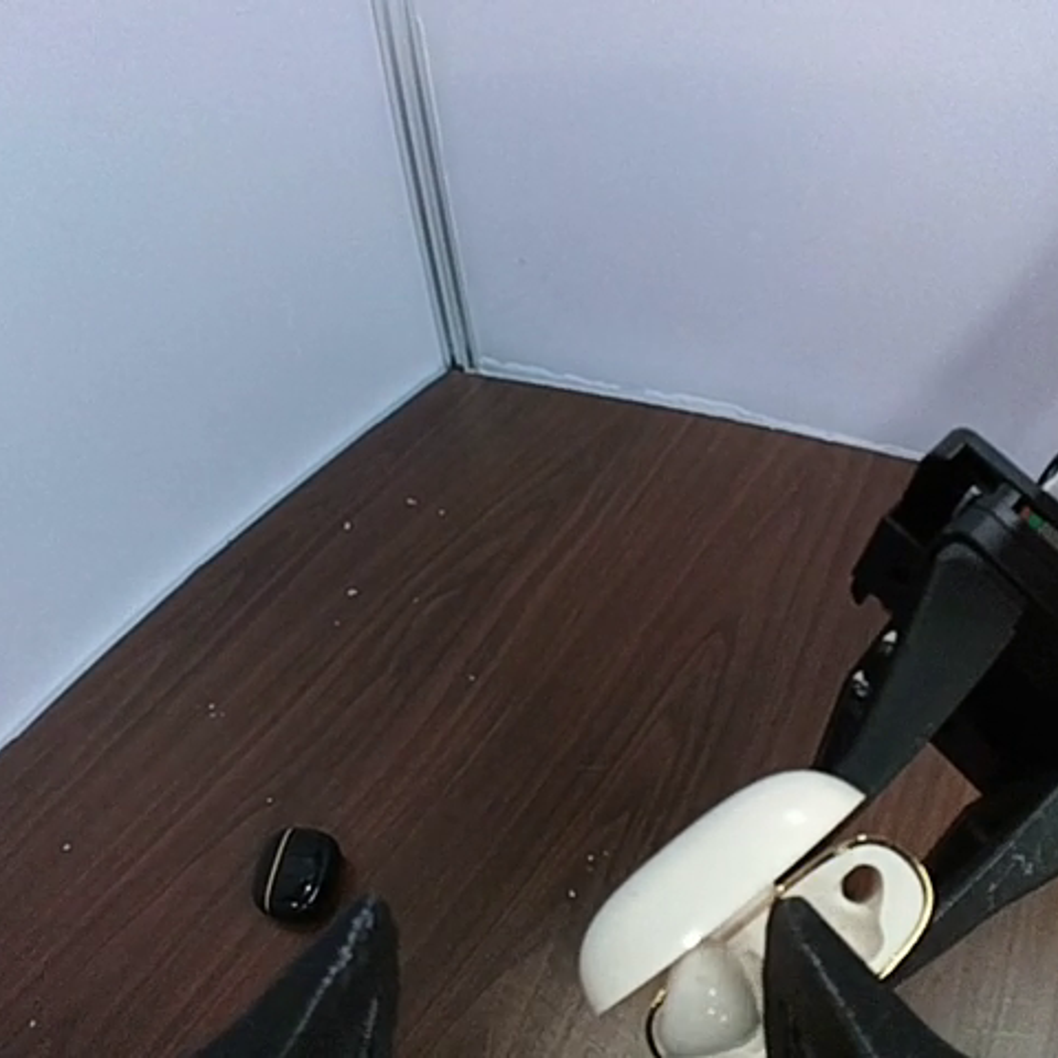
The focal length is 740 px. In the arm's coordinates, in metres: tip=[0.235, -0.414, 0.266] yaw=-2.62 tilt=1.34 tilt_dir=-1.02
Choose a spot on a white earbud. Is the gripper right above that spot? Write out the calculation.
White earbud: at (708, 1015)
Spot straight below the gripper: (587, 960)
Error right in the image ≈ 0.018 m
Error up in the image ≈ -0.007 m
Image right, in the arm's axes = (cos(yaw), sin(yaw)) = (cos(-2.62), sin(-2.62)) = (-0.867, -0.498)
Image up, in the arm's axes = (-sin(yaw), cos(yaw)) = (0.498, -0.867)
Move = error right * image right + error up * image up = 0.018 * (-0.867, -0.498) + (-0.007) * (0.498, -0.867) = (-0.019, -0.003) m
Goal = tip + move = (0.235, -0.414) + (-0.019, -0.003) = (0.216, -0.417) m
Length of the move = sqrt((-0.019)^2 + (-0.003)^2) = 0.019 m
Lined up (within 0.02 m)? 0.019 < 0.02, so yes
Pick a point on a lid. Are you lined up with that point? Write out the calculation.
Lid: at (721, 865)
Spot straight below the gripper: (587, 960)
Error right in the image ≈ 0.021 m
Error up in the image ≈ 0.010 m
Image right, in the arm's axes = (cos(yaw), sin(yaw)) = (cos(-2.62), sin(-2.62)) = (-0.867, -0.498)
Image up, in the arm's axes = (-sin(yaw), cos(yaw)) = (0.498, -0.867)
Move = error right * image right + error up * image up = 0.021 * (-0.867, -0.498) + 0.010 * (0.498, -0.867) = (-0.013, -0.019) m
Goal = tip + move = (0.235, -0.414) + (-0.013, -0.019) = (0.222, -0.433) m
Length of the move = sqrt((-0.013)^2 + (-0.019)^2) = 0.023 m
Lined up (within 0.02 m)? 0.023 >= 0.02, so no
